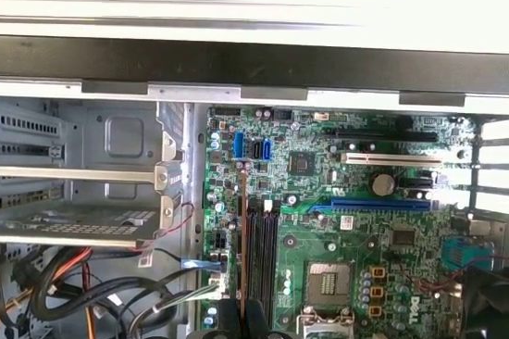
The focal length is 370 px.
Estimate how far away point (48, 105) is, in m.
0.312
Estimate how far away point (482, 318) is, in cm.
27.1
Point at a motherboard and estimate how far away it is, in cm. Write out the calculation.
Pixel: (355, 196)
Edge pixels: (204, 231), (486, 245)
Size in pixels = sqrt((486 - 204)**2 + (245 - 231)**2) = 282 px
True size ~ 23.7 cm
Distance from the camera = focal length * true size / size in pixels = 370 * 23.7 / 282 = 31.1 cm
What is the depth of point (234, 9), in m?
0.327
